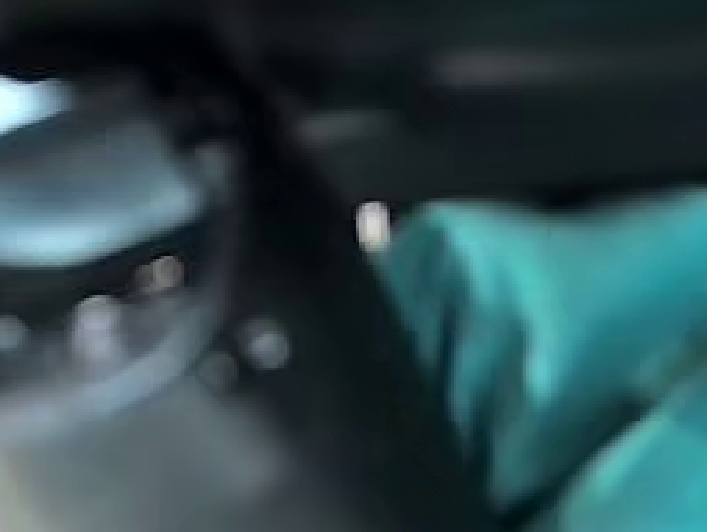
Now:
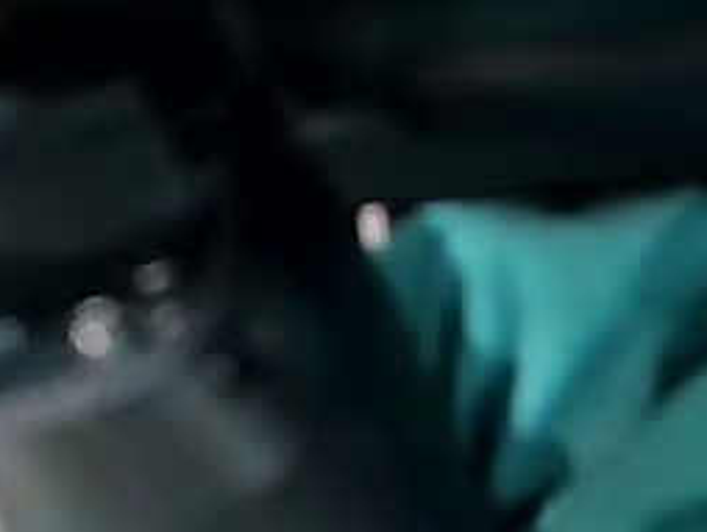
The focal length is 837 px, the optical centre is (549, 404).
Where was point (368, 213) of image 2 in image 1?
moved
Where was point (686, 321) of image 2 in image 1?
moved
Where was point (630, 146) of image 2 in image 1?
on the gripper
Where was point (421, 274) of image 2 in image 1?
moved
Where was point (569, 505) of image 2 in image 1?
moved
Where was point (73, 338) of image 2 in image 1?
moved
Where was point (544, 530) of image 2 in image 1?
moved
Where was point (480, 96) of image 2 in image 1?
on the gripper
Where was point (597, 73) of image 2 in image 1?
on the gripper
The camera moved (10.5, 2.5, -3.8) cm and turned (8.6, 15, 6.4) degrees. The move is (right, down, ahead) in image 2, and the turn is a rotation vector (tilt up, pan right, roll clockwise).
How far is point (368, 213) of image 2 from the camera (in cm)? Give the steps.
In image 1: it moved, so can't triangulate
Estimated depth ≈ 7.9 cm
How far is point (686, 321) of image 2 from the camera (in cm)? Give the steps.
In image 1: it moved, so can't triangulate
Estimated depth ≈ 8.1 cm
